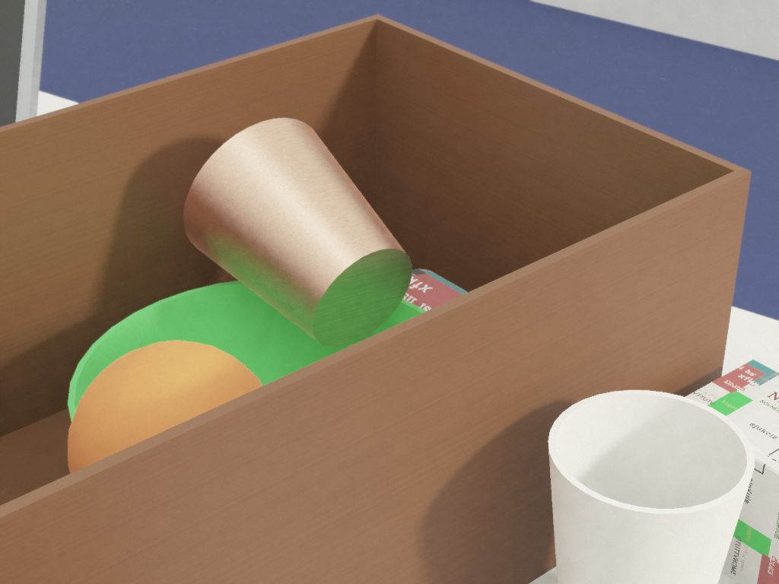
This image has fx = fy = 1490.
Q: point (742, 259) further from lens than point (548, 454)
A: yes
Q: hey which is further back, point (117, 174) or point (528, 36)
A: point (528, 36)
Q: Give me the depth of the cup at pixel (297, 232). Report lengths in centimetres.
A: 70.8 centimeters
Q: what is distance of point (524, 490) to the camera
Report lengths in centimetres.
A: 65.1 centimeters
